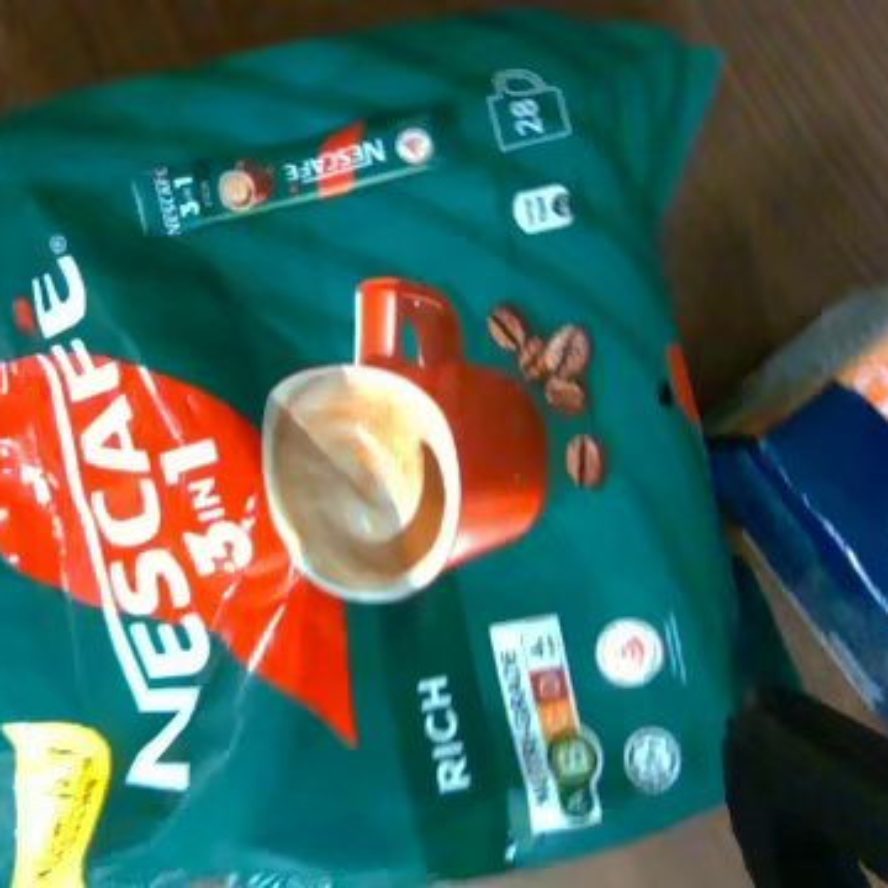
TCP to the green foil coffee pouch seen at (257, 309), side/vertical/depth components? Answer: 2.0 centimetres to the left, 1.9 centimetres up, 10.9 centimetres forward
